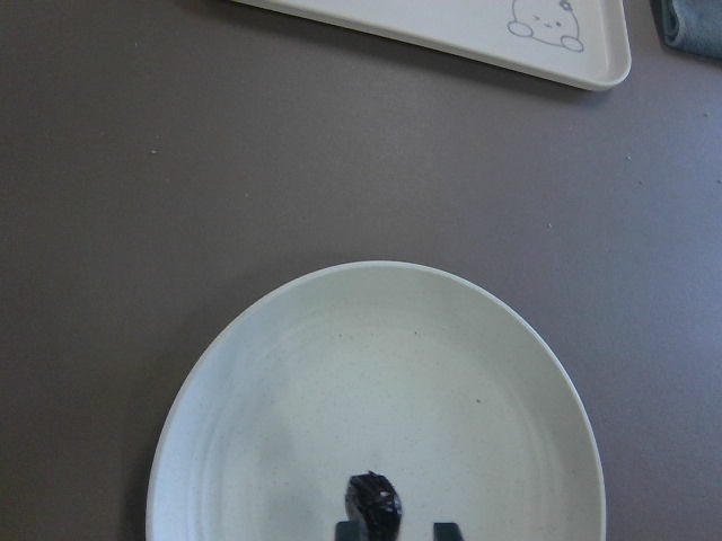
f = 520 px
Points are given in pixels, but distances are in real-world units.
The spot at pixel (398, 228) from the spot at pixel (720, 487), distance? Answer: Approximately 23.4 cm
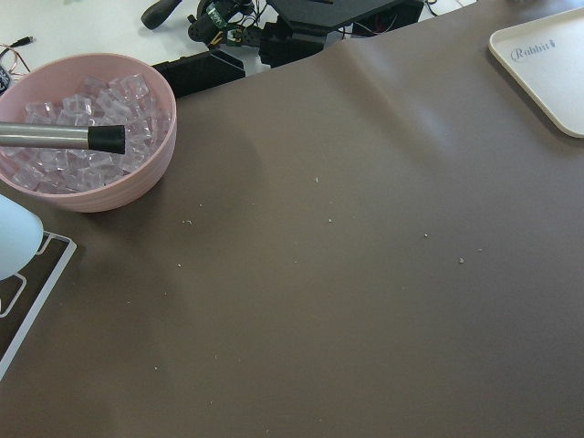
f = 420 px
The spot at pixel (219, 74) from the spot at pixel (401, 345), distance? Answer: Approximately 43.2 cm
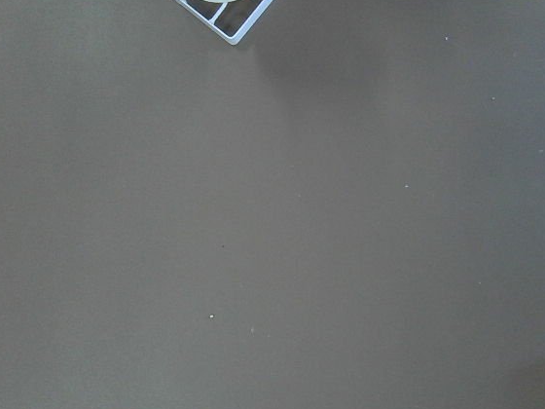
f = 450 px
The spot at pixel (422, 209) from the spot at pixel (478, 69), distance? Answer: Approximately 13.1 cm
